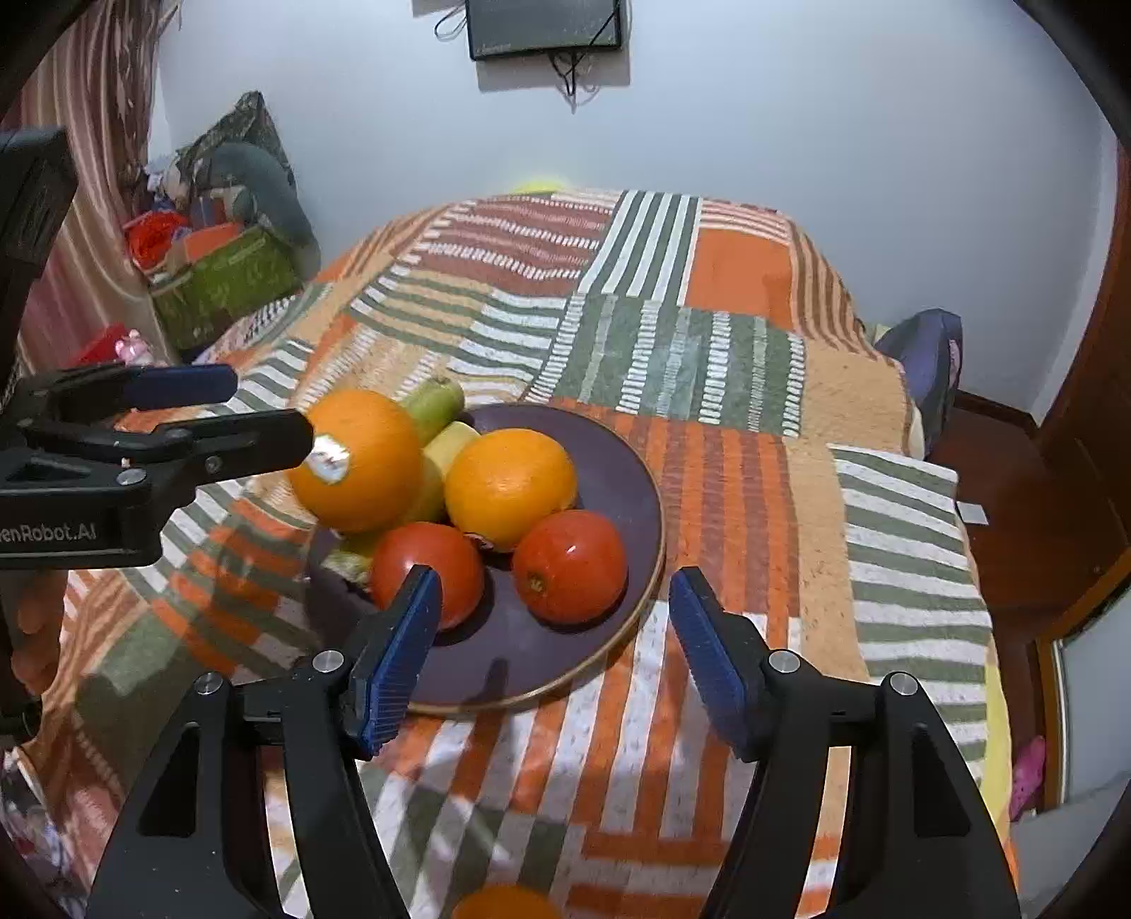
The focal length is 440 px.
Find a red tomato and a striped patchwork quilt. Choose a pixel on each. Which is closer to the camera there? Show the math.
Red tomato: pixel (567, 566), depth ≈ 15.8 cm
Striped patchwork quilt: pixel (693, 324), depth ≈ 34.4 cm
Comparison: 15.8 < 34.4
Answer: red tomato
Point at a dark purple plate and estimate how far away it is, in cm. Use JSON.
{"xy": [500, 659], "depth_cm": 16.7}
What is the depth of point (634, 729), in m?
0.150
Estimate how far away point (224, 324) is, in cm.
86.1
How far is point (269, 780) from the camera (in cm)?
12.3
